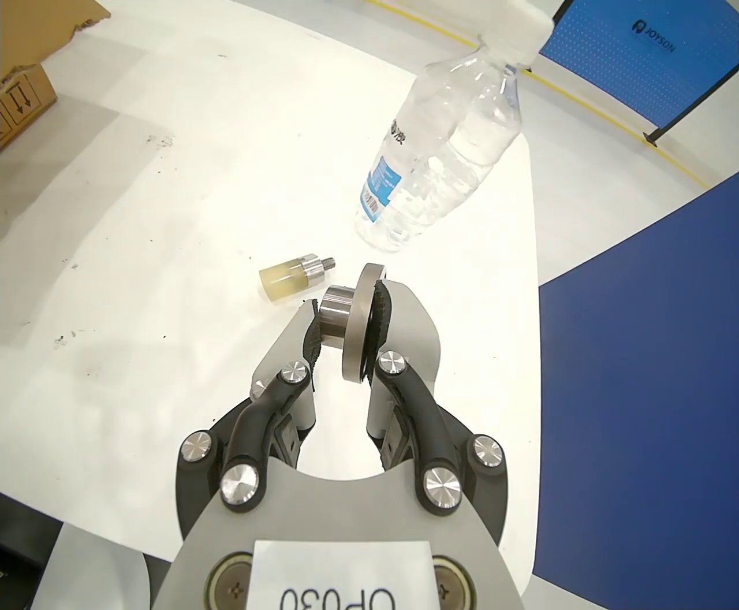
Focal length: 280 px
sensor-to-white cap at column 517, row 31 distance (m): 0.114
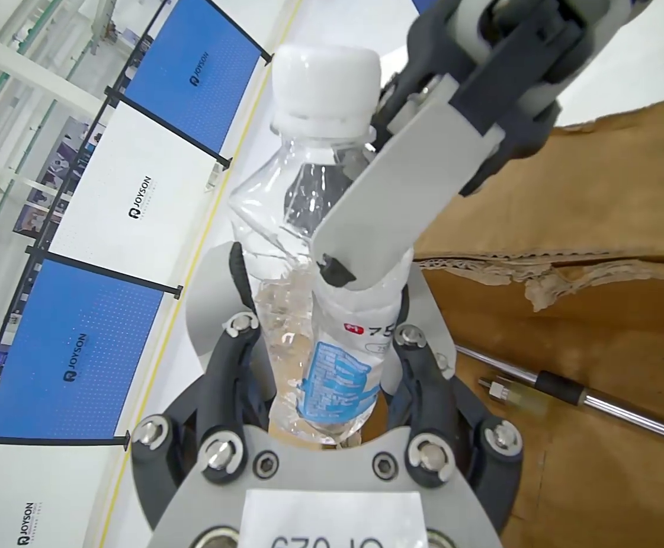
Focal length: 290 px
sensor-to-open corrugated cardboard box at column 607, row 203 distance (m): 0.149
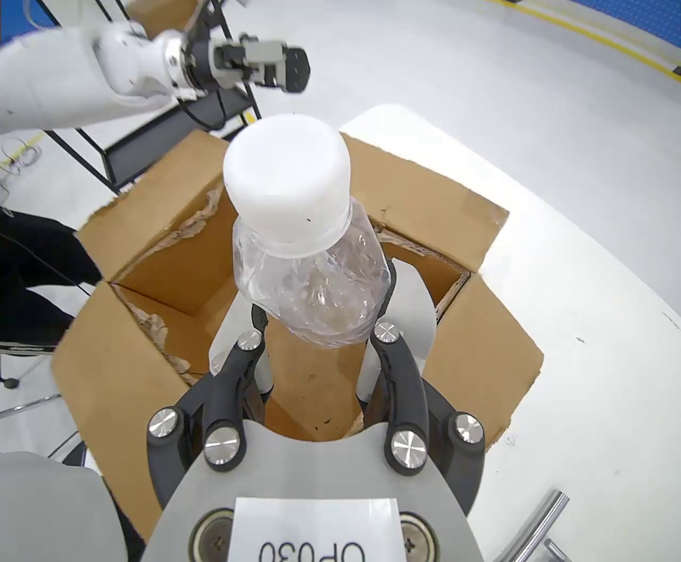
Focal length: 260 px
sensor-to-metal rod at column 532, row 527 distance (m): 0.247
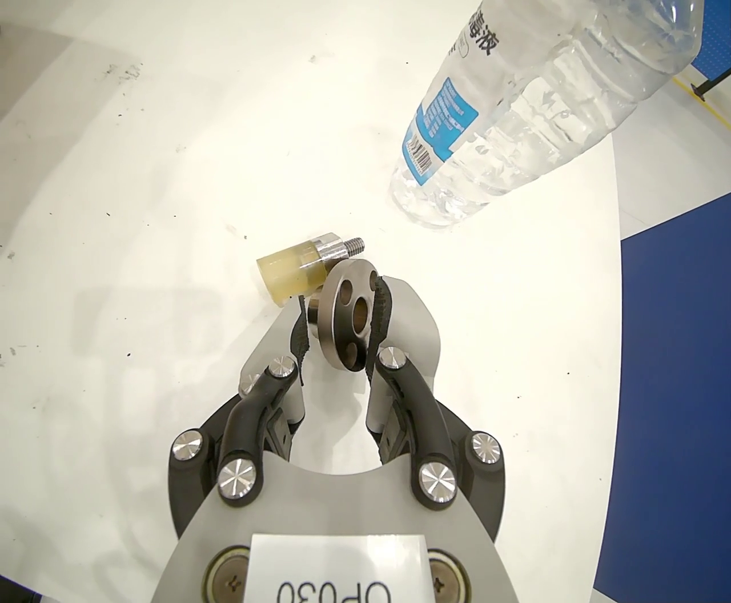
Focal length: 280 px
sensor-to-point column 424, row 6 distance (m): 0.262
